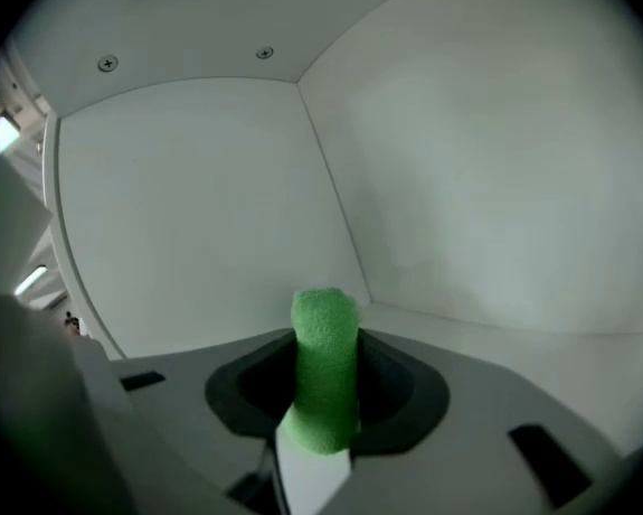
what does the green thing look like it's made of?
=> it looks like soft, fuzzy fabric, something like terry cloth or microfiber.
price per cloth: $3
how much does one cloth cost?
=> one cloth costs $3.
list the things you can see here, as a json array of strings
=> ["rolled green cloth", "black and grey gripper", "white panels", "screws", "ceiling lights"]
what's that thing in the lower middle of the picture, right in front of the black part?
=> a rolled-up green cloth
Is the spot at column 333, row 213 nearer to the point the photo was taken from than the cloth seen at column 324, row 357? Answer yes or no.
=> no
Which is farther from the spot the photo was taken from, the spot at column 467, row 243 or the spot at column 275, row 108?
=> the spot at column 275, row 108
